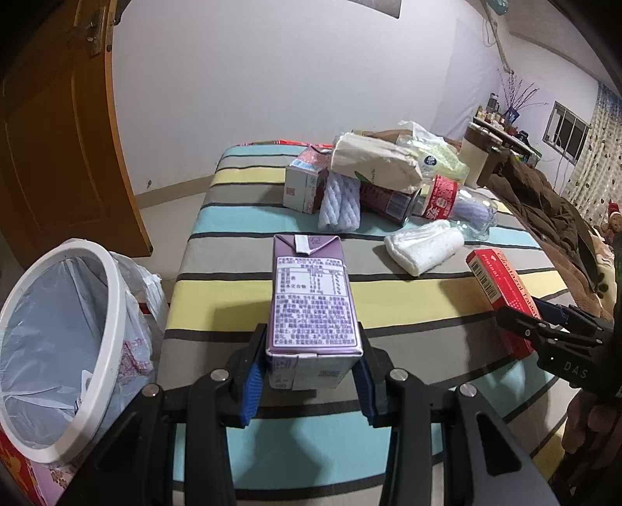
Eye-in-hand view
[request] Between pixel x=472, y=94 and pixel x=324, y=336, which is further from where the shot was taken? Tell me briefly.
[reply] I think pixel x=472, y=94.
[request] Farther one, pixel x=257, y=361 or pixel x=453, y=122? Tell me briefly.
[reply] Pixel x=453, y=122 is further away.
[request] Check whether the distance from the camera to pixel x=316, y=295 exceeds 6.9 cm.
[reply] Yes.
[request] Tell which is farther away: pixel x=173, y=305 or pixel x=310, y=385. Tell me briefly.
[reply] Pixel x=173, y=305 is farther.
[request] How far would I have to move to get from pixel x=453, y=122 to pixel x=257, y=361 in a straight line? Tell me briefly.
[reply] Estimated: 234.8 cm.
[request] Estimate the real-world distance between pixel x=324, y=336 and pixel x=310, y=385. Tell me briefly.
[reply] Around 3.9 cm, point to point.
